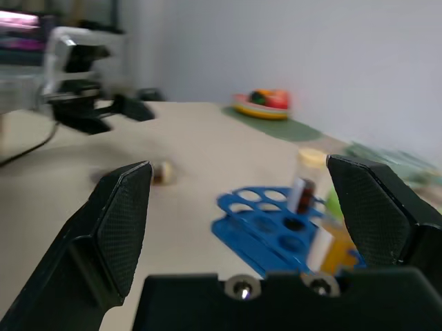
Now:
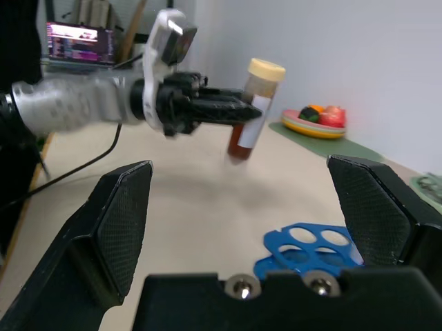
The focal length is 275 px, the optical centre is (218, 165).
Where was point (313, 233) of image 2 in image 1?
[258, 193]
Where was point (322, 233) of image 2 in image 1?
[266, 193]
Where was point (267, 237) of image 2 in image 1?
[221, 200]
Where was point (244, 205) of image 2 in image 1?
[201, 178]
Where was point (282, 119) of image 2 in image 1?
[232, 103]
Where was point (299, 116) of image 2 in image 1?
[248, 100]
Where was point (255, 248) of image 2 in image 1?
[213, 213]
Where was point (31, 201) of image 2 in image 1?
out of view
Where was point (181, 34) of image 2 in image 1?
moved
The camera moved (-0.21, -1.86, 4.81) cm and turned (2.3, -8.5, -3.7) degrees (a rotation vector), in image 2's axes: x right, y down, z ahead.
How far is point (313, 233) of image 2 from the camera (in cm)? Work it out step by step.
Same point in image 1: (258, 193)
Lens distortion: small
With the camera's turn undone = (258, 193) rotated by (-2.3, 8.5, 3.7) degrees = (299, 209)
Shift in y = 209 - 233 = -24 px
Pixels from centre = 209 - 165 = 44 px
Depth = (focal length * move down - pixels from centre * move ahead) / shift = (275 * (-1.86) - 44 * 4.81) / (-24) = (-511.5 - 211.64) / (-24) = -723.14 / (-24) = 30.1 cm
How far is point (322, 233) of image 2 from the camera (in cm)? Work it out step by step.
Same point in image 1: (266, 193)
Lens distortion: small
With the camera's turn undone = (266, 193) rotated by (-2.3, 8.5, 3.7) degrees = (307, 210)
Shift in y = 210 - 233 = -23 px
Pixels from centre = 210 - 165 = 45 px
Depth = (focal length * move down - pixels from centre * move ahead) / shift = (275 * (-1.86) - 45 * 4.81) / (-23) = (-511.5 - 216.45) / (-23) = -727.95 / (-23) = 31.7 cm
